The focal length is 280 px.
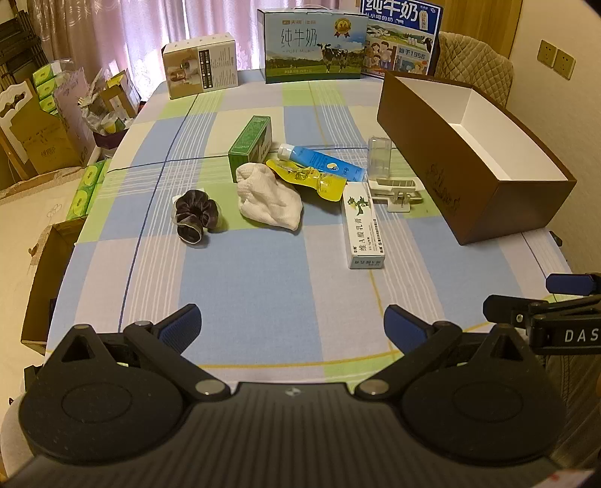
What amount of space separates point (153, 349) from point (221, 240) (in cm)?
26.5

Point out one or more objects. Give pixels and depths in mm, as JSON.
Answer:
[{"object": "small printed box", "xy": [201, 64], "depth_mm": 546}, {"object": "blue tube", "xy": [323, 161], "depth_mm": 421}, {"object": "white clip", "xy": [396, 190], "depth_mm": 354}, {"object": "white cloth", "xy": [269, 196], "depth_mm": 322}, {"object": "green box", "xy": [251, 146], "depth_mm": 369}, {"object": "open brown box", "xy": [443, 176], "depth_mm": 347}]

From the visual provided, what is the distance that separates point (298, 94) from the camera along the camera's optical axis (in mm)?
592

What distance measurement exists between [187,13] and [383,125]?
4.364 ft

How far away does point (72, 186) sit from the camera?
0.81 metres

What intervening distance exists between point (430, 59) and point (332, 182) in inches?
22.35

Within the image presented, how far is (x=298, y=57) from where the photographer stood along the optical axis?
0.59m

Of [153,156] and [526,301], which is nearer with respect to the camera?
[526,301]

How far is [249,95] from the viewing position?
1.926 ft

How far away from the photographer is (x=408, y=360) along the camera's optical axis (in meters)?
0.07

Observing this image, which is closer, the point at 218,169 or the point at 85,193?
the point at 218,169

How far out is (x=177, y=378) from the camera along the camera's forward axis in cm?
6.1

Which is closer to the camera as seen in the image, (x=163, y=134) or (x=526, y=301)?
(x=526, y=301)

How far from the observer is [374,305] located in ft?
0.93

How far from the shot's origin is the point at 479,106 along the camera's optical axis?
470mm

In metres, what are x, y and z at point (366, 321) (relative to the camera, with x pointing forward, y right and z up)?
(0.270, 0.073, -0.084)

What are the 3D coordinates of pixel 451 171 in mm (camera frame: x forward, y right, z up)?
(326, 210, 90)

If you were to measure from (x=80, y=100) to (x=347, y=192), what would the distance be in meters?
1.14
